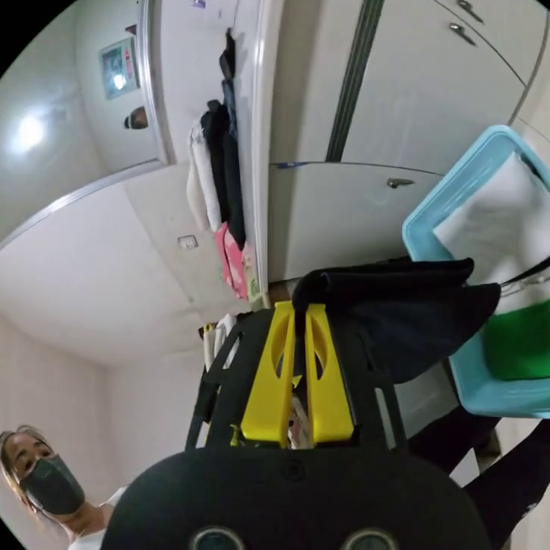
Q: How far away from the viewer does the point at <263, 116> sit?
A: 26.5 cm.
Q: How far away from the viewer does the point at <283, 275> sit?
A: 62.7 cm.
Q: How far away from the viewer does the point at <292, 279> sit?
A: 67.1 cm.
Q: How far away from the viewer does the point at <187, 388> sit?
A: 203.3 cm.
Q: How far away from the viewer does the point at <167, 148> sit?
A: 66.8 cm.
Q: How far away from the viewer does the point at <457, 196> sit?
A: 35.8 cm.
